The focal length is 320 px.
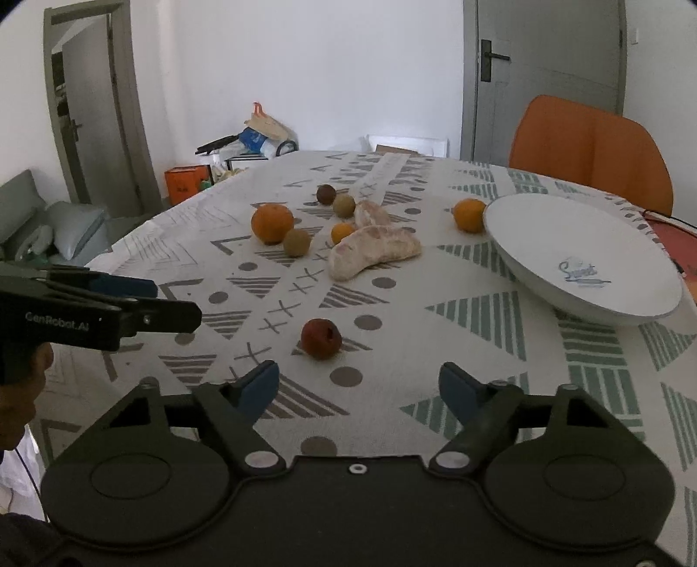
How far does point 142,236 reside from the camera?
368mm

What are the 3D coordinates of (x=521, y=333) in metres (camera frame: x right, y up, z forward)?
(0.116, -0.031, 0.210)

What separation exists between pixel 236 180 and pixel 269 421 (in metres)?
0.466

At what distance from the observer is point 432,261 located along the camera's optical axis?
285 millimetres

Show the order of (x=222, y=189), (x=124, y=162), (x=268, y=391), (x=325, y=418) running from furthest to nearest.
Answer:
(x=124, y=162) > (x=222, y=189) > (x=325, y=418) > (x=268, y=391)

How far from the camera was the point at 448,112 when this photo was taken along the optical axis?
5.009 ft

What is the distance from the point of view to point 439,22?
1.230 metres

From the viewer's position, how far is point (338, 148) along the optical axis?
66.94 inches

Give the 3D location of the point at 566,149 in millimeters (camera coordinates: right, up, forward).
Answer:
(521, 350, 641)

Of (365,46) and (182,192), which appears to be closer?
(365,46)

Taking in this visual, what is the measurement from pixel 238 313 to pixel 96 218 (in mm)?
1583

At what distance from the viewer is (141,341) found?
216mm

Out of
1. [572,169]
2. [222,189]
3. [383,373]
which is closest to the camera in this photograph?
[383,373]

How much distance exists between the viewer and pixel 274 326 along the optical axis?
22.6cm

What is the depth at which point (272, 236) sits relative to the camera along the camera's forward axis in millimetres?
317

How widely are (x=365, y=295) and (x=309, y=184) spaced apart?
0.268 meters

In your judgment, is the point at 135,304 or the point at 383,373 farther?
the point at 383,373

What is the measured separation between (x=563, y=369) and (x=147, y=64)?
307.5 centimetres

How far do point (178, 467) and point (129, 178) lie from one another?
3158mm

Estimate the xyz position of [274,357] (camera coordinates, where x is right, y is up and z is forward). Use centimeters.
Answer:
(-5.5, -4.4, 20.2)

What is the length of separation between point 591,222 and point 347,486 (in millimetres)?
378

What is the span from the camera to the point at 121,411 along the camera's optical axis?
6.5 cm

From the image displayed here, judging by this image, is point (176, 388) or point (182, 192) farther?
point (182, 192)
